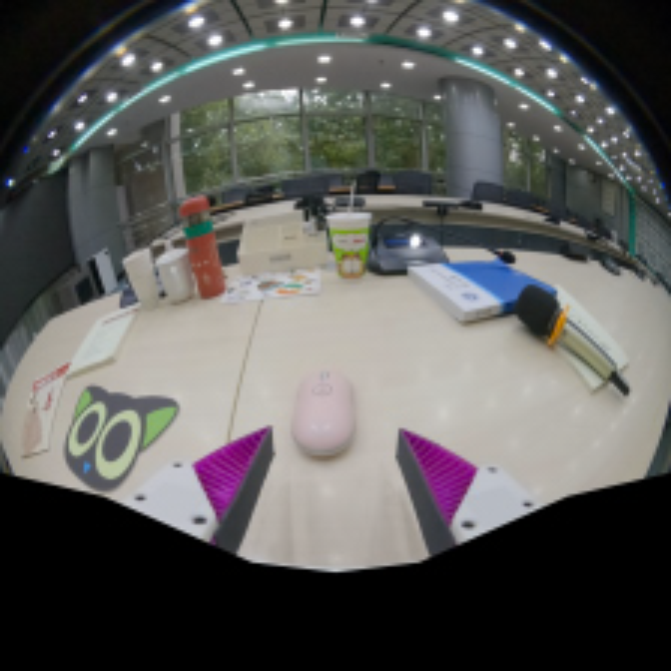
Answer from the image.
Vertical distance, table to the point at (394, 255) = 3.5 centimetres
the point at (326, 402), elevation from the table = 3.0 centimetres
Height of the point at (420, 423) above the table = 0.0 centimetres
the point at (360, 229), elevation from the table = 11.0 centimetres
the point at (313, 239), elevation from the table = 5.9 centimetres
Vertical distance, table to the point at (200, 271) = 6.4 centimetres
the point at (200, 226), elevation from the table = 15.7 centimetres
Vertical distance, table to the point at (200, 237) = 13.5 centimetres
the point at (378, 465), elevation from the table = 0.0 centimetres
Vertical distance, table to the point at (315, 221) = 10.1 centimetres
